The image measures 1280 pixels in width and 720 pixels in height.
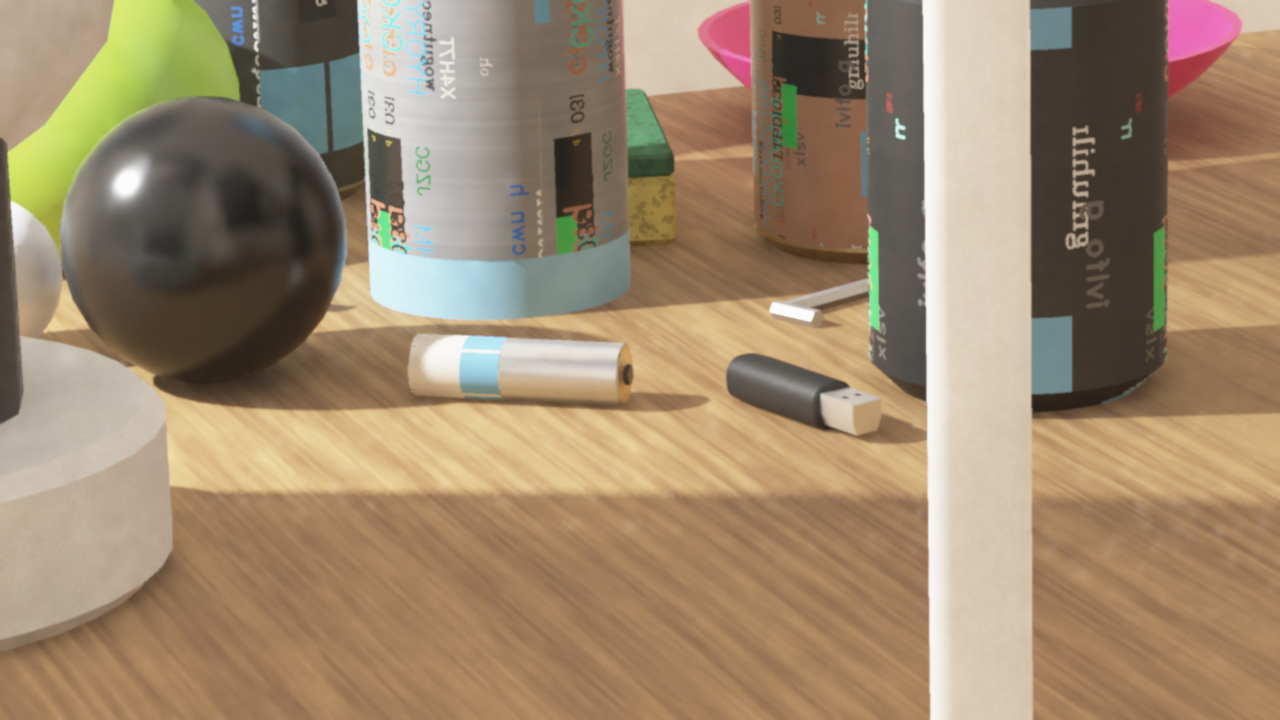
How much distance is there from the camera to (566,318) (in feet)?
3.579

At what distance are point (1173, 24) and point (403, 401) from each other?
0.381 metres

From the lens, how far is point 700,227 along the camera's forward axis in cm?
117.9

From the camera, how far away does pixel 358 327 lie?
1.088 m

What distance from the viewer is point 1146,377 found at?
1.008m

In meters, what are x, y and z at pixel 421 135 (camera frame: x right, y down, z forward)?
(-0.053, -0.055, 1.084)

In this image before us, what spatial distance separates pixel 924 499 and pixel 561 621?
10.6 centimetres

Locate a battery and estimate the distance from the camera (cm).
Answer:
[520, 369], 101.2 cm

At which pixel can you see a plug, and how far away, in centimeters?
[802, 394], 98.9 centimeters

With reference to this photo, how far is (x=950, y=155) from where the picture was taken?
55.4cm

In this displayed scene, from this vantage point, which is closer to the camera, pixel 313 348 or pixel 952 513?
pixel 952 513

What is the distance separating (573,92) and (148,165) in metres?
0.122

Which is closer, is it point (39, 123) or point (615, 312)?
point (39, 123)

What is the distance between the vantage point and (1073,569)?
35.03 inches

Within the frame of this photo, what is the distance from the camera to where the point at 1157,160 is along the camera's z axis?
3.269ft

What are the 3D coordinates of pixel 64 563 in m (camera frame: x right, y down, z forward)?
(-0.111, 0.039, 0.860)

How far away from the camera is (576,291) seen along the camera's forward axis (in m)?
1.096

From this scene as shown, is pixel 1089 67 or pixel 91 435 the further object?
pixel 1089 67

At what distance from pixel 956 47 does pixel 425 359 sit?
1.569 feet
